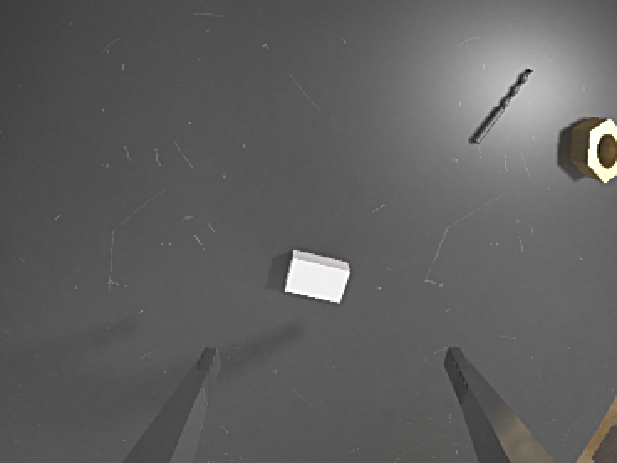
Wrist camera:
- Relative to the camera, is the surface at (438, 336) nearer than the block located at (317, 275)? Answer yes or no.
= No
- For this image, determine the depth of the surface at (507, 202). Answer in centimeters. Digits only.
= 21.7
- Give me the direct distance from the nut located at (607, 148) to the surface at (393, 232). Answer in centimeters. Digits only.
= 17.6
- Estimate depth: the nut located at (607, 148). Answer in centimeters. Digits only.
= 19.7
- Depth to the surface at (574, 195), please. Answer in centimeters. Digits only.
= 21.6
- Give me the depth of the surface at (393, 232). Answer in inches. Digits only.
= 8.7
